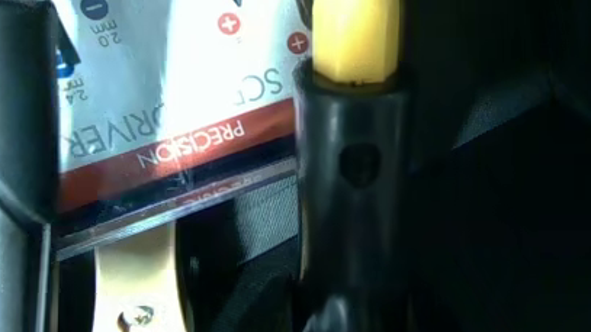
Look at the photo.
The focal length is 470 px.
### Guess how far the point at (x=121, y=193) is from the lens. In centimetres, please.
9.4 centimetres

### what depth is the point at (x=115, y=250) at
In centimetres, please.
10.6 centimetres

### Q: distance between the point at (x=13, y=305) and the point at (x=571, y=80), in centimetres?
13.3 centimetres

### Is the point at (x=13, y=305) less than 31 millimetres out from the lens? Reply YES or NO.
NO

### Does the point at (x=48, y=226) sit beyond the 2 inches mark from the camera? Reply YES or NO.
YES

